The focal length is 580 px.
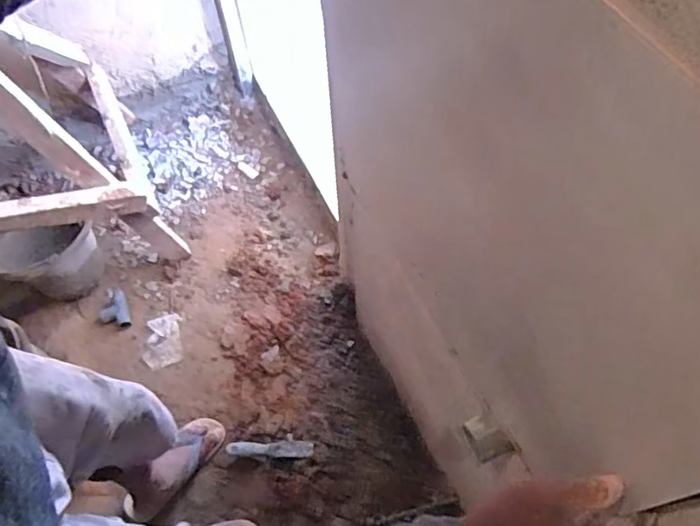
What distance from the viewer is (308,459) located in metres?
1.301

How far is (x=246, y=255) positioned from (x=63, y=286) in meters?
0.470

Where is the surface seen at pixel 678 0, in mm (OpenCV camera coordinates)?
(164, -132, 293)

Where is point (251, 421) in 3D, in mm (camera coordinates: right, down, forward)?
(-229, 370, 1362)

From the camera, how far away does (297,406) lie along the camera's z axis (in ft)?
4.498

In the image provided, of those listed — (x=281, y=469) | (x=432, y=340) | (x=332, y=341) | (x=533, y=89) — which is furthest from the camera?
(x=332, y=341)

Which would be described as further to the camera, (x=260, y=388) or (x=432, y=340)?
(x=260, y=388)

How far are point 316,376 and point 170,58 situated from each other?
100.5 cm

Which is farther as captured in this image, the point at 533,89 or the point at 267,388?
the point at 267,388

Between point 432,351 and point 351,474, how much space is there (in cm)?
49.6

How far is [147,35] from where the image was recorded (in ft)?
5.191

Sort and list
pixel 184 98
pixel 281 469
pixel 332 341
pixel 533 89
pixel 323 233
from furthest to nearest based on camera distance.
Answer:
pixel 184 98
pixel 323 233
pixel 332 341
pixel 281 469
pixel 533 89

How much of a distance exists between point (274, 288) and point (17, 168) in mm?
886

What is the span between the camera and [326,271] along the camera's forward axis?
5.083 feet

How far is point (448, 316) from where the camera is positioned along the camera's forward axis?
77.3 centimetres

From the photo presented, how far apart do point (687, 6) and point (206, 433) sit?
1278 mm

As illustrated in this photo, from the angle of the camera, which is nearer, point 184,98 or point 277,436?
point 277,436

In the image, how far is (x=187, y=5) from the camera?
61.66 inches

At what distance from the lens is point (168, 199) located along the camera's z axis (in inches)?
66.76

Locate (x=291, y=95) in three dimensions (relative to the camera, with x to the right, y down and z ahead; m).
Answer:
(-0.180, -0.518, 1.812)

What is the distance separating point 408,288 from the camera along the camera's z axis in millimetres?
893

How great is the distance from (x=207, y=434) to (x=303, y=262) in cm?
49.8

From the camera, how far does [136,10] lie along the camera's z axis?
4.929 feet
